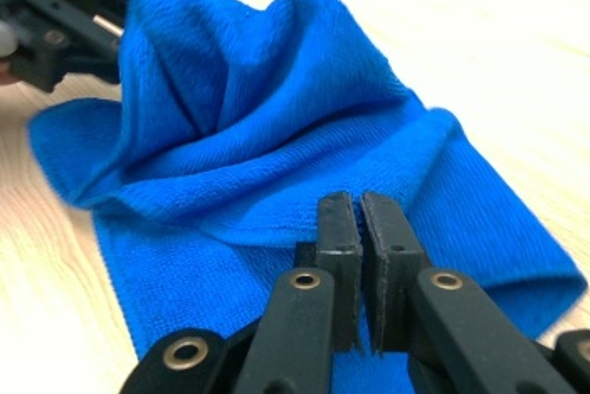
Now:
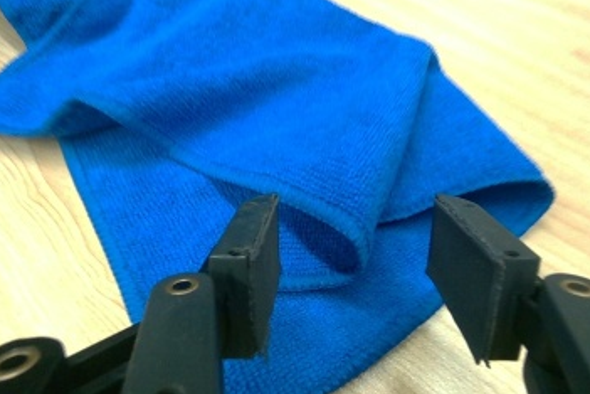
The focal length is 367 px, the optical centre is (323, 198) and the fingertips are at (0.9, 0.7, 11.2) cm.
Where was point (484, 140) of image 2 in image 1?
[514, 225]
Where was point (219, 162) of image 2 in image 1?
[241, 228]
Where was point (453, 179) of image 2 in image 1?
[480, 265]
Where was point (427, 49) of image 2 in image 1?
[451, 115]
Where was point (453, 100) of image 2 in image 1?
[480, 175]
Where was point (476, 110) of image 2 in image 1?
[504, 189]
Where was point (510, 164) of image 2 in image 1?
[540, 253]
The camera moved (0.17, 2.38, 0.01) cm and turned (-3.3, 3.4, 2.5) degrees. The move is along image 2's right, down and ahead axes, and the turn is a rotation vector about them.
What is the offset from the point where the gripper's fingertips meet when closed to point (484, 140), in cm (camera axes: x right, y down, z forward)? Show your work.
In image 1: (514, 225)
Lens distortion: small
With the camera's turn undone = (514, 225) rotated by (3.3, -3.4, -2.5) degrees = (487, 196)
Disparity in y = 196 − 140 = 56 px
Pixels from centre = 196 − 198 = -2 px
Depth = (focal length × move down − pixels from centre × move ahead) ÷ disparity = (367 × 2.38 − (-2) × 0.01) ÷ 56 = (873.46 − (-0.02)) ÷ 56 = 873.48 ÷ 56 = 15.6 cm
Right of the camera = (x − centre x) × depth ÷ focal length = (484 − 323) × 15.6 ÷ 367 = 6.8 cm
Down from the camera = (y − centre y) × depth ÷ focal length = (140 − 198) × 15.6 ÷ 367 = -2.5 cm
Offset = (right, down, depth) − fingertips = (6.8, -2.5, 15.6) − (0.9, 0.7, 11.2) = (5.9, -3.2, 4.4) cm
Between the fingers? no
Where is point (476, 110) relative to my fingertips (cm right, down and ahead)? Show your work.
In image 1: (504, 189)
Lens distortion: small
With the camera's turn undone = (504, 189) rotated by (3.3, -3.4, -2.5) degrees = (477, 161)
Disparity in y = 161 − 110 = 51 px
Pixels from centre = 161 − 198 = -37 px
Depth = (focal length × move down − pixels from centre × move ahead) ÷ disparity = (367 × 2.38 − (-37) × 0.01) ÷ 51 = (873.46 − (-0.37)) ÷ 51 = 873.83 ÷ 51 = 17.1 cm
Right of the camera = (x − centre x) × depth ÷ focal length = (476 − 323) × 17.1 ÷ 367 = 7.1 cm
Down from the camera = (y − centre y) × depth ÷ focal length = (110 − 198) × 17.1 ÷ 367 = -4.1 cm
Offset = (right, down, depth) − fingertips = (7.1, -4.1, 17.1) − (0.9, 0.7, 11.2) = (6.2, -4.8, 5.9) cm
Between the fingers? no
